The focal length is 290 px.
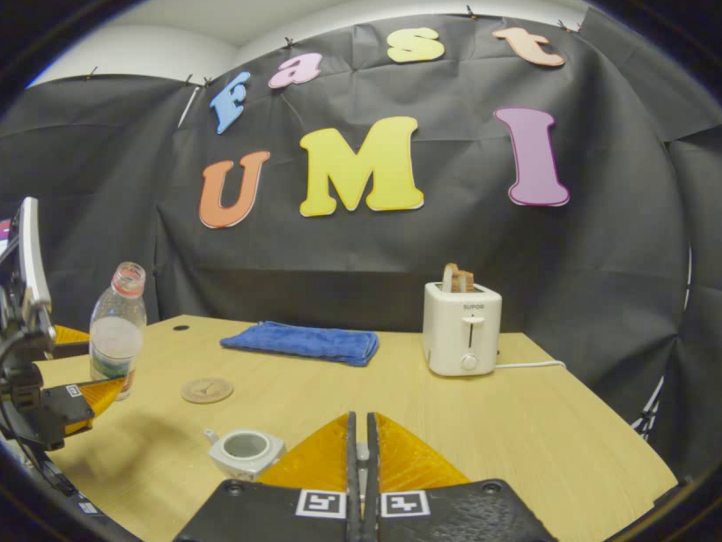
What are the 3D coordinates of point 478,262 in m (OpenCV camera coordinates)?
(0.304, -0.034, 0.711)

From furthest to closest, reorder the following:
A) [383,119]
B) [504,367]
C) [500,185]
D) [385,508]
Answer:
[383,119], [500,185], [504,367], [385,508]

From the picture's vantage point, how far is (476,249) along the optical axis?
2.322ft

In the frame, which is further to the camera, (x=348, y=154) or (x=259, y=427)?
(x=348, y=154)

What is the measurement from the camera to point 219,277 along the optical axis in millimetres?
1034

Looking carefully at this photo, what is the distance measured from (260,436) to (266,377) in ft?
0.993

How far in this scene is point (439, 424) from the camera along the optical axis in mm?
327

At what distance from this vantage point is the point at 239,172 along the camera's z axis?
1.015 metres

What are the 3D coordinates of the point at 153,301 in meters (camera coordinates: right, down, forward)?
(-1.035, 0.130, 1.173)

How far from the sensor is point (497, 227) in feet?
2.231

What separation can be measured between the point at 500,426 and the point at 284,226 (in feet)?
2.838

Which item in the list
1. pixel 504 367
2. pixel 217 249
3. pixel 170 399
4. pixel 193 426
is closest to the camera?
pixel 193 426

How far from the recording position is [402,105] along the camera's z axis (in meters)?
0.758

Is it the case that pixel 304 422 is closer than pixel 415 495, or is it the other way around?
pixel 415 495

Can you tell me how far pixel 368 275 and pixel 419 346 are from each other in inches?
10.66

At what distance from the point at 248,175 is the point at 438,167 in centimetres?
69.1

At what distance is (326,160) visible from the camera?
861mm

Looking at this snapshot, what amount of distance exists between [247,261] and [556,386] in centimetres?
98.7

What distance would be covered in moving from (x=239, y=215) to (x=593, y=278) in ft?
3.820

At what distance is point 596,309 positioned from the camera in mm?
583

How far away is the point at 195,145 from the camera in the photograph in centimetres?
113.5

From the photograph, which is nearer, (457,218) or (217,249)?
(457,218)

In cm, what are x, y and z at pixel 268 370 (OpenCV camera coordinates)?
(-18.6, 21.9, 52.4)
